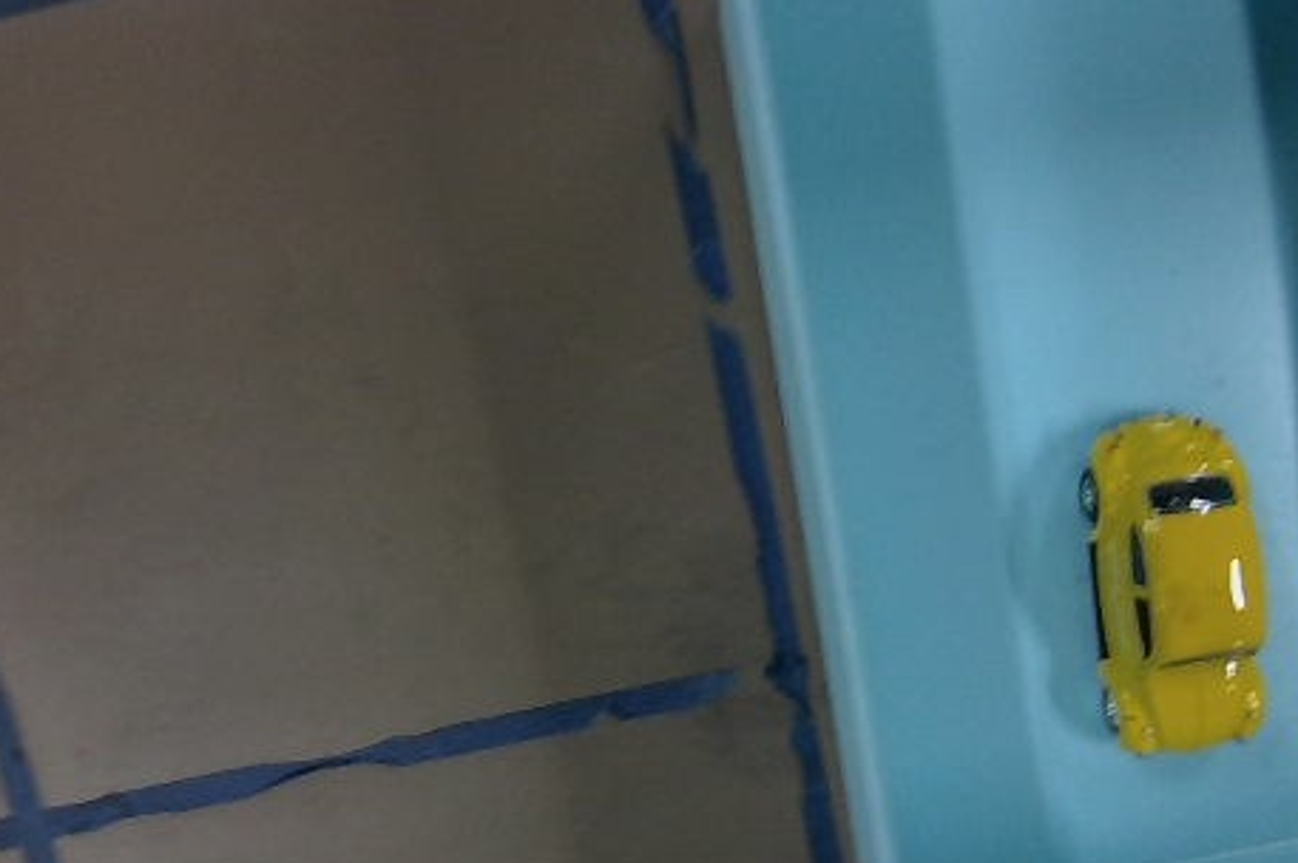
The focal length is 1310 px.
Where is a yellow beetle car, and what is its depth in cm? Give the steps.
Location: (1168, 492)
Edge pixels: (1158, 415), (1195, 748)
Size in pixels = sqrt((1195 - 1158)^2 + (748 - 415)^2) = 335 px
True size: about 10.3 cm
Depth = focal length * true size / size in pixels = 1310 * 10.3 / 335 = 40.3 cm
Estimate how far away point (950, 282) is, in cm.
40.3
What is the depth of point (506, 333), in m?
0.396
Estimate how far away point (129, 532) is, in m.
0.393
